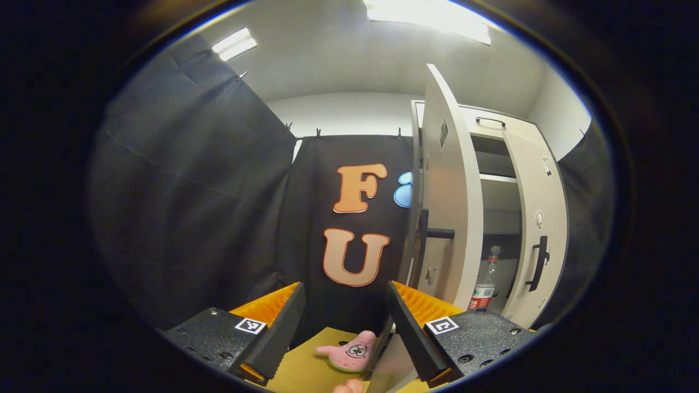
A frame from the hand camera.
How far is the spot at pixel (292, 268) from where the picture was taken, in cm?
approx. 84.1 cm
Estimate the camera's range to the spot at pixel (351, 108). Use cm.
approx. 148.5 cm
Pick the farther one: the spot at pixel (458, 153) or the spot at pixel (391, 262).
the spot at pixel (391, 262)
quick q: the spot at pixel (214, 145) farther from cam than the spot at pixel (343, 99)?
no
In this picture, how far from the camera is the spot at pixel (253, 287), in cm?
approx. 63.1 cm
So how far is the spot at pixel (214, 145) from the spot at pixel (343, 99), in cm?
approx. 150.8 cm
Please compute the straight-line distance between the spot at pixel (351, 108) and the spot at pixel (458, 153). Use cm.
approx. 165.4 cm
